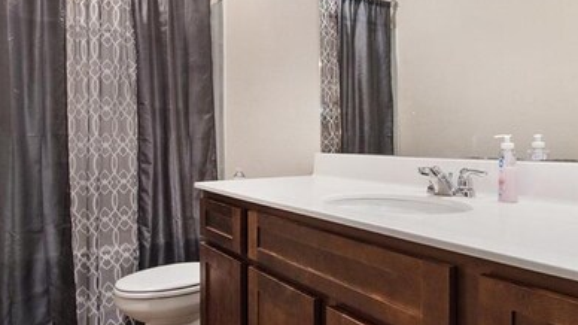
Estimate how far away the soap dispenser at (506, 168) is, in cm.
121.9
